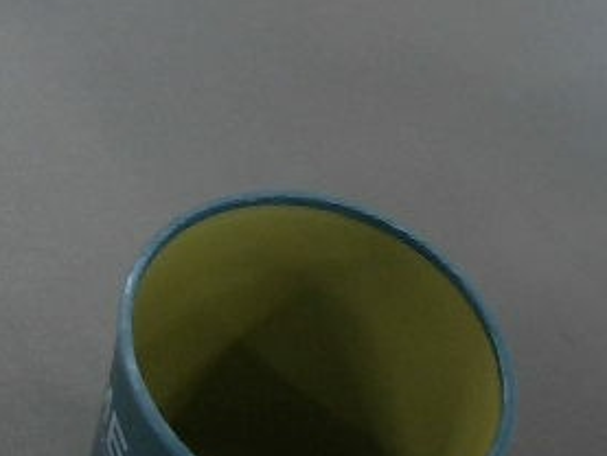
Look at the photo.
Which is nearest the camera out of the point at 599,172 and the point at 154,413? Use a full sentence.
Looking at the point at 599,172 and the point at 154,413, what sits nearer the lens is the point at 154,413.
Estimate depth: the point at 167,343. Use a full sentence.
The camera is separated from the point at 167,343 by 241 millimeters.
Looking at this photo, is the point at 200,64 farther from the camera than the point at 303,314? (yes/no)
yes
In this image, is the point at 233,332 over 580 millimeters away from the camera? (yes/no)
no
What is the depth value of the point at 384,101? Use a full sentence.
The z-distance from the camera to the point at 384,101 is 436 millimeters.
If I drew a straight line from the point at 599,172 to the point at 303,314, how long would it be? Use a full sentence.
Between the point at 599,172 and the point at 303,314, the distance is 235 millimeters.
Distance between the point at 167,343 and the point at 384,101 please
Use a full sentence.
In the real scene, the point at 167,343 and the point at 384,101 are separated by 221 millimeters, point to point.
